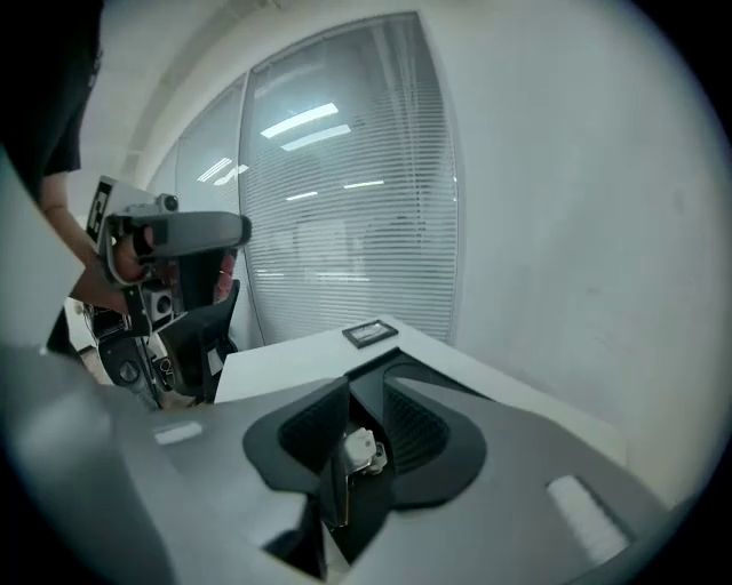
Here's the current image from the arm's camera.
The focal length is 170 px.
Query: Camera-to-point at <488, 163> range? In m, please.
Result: 0.458 meters
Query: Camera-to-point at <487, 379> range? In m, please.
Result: 0.317 meters
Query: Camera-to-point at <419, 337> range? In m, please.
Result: 0.537 meters
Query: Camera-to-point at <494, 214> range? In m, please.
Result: 0.503 meters
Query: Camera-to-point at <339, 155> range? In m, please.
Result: 0.610 meters
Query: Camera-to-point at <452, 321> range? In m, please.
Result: 0.657 meters
